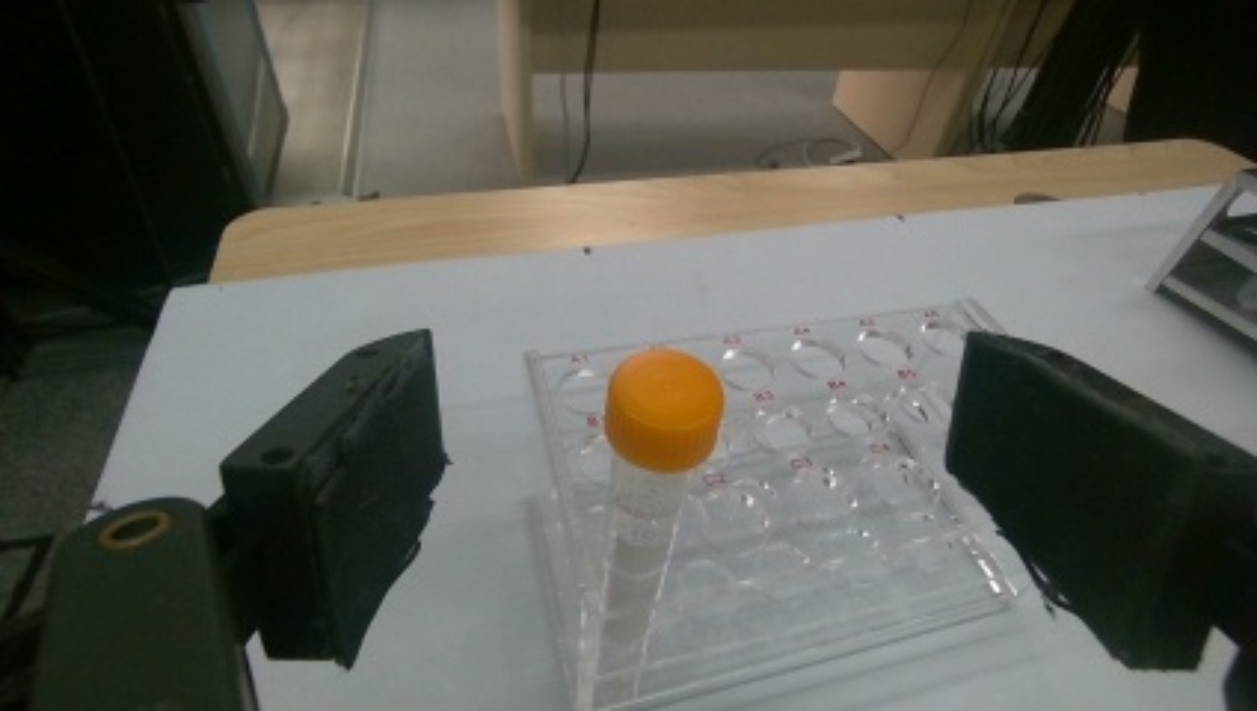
Not the length, the width: how wide is the orange cap? Use inches. Return JSON.
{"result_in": 0.8}

